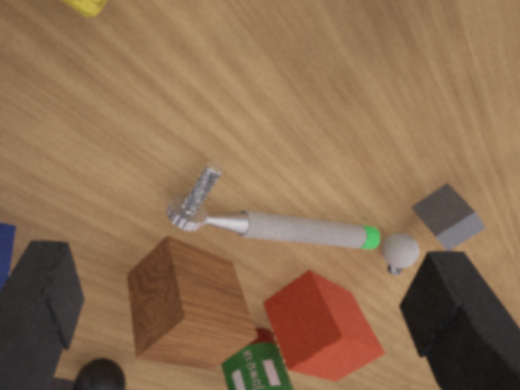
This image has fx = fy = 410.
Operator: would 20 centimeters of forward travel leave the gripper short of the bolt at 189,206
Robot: No
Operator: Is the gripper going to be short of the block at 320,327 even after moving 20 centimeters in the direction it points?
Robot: No
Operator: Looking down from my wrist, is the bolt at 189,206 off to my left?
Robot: Yes
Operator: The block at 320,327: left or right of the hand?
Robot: The block at 320,327? right.
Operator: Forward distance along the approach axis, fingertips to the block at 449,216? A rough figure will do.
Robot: 14 centimeters in the pointing direction.
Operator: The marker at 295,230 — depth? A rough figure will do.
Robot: Roughly 27 centimeters from the viewpoint.
